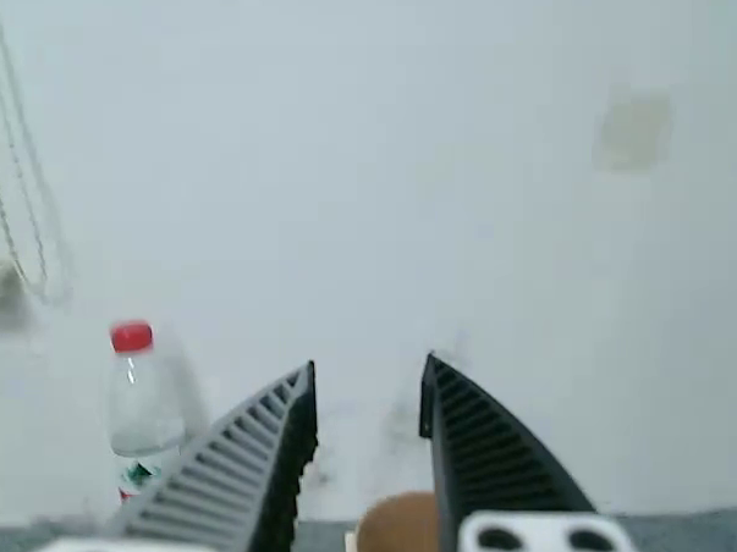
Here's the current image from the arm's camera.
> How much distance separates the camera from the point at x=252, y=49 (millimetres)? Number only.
433
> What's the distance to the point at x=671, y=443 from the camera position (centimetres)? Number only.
53.1
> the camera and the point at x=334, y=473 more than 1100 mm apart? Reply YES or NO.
NO.
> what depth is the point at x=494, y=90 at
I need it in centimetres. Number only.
44.3
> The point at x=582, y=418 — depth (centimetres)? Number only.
52.3
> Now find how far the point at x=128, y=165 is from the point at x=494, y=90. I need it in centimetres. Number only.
30.3
